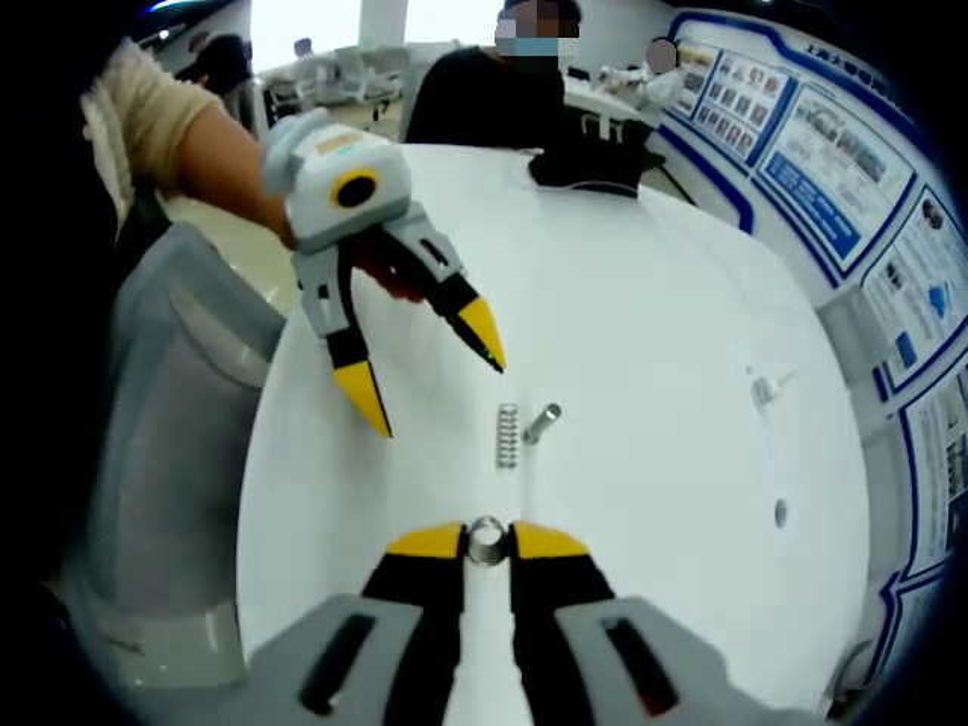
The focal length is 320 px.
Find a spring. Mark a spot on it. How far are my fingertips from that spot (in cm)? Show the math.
Where the fingertips would meet: pixel (498, 518), depth: about 12.5 cm
Spring: pixel (508, 427), depth: about 26.1 cm
Ahead = object depth - fingertip depth = 26.1 - 12.5 = 13.6 cm
Right of the fingertips: about 1.2 cm
Down from the fingertips: about -1.7 cm
Total distance = sqrt(ahead^2 + right^2 + down^2) = sqrt(13.6^2 + 1.2^2 + (-1.7)^2) = 13.8 cm
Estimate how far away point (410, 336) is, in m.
0.291
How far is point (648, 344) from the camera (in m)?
0.334
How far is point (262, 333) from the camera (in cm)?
25.8
